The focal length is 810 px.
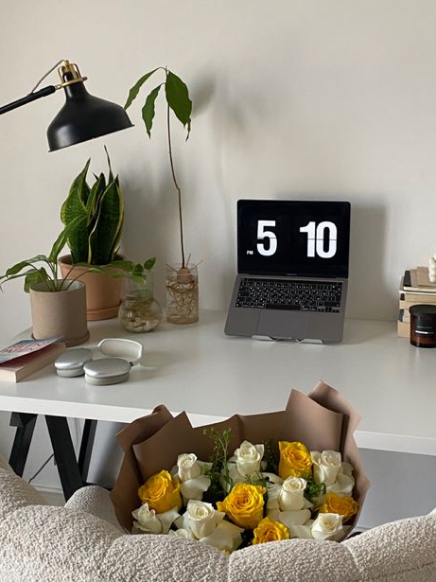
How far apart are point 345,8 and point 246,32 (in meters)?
0.25

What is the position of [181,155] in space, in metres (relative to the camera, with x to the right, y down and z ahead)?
(-0.10, -0.36, 2.13)

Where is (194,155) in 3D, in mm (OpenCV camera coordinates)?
(-62, -355, 2120)

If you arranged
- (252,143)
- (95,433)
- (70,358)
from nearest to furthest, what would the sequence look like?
1. (70,358)
2. (252,143)
3. (95,433)

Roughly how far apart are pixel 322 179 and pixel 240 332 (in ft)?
1.47

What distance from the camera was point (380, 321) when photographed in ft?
6.86

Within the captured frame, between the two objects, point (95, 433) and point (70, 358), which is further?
point (95, 433)

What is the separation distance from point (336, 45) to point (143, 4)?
51 cm

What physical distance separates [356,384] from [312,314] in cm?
32

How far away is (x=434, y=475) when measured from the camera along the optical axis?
2151mm

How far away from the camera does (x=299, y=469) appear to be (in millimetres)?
958

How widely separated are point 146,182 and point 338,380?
82 centimetres

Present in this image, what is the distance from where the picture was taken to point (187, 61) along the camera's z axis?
6.77 ft

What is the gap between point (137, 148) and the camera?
2.16 m

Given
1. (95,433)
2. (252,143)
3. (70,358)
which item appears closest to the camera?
(70,358)

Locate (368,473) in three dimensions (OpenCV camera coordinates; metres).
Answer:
(0.41, 0.49, 2.18)

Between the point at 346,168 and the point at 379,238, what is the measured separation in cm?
20

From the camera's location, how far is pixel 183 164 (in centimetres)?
214

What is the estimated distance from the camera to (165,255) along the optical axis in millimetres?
2217

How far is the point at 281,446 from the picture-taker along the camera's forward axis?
998 millimetres

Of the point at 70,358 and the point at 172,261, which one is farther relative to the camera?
the point at 172,261

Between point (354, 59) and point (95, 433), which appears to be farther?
point (95, 433)

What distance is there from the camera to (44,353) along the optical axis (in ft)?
5.93
